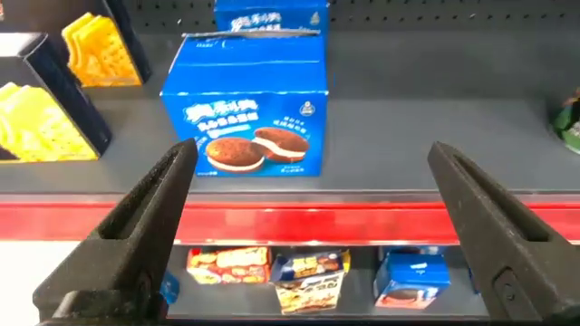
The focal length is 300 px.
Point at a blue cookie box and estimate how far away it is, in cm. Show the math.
Position in the image: (242, 14)
Edge pixels: (215, 17), (328, 17)
Apparent size = 328 - 215 = 113 px
Actual size ≈ 10.2 cm
Distance = focal length * actual size / apparent size = 300 * 10.2 / 113 = 27.1 cm
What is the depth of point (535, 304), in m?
0.069
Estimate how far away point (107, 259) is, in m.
0.070
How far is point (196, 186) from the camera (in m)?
0.235
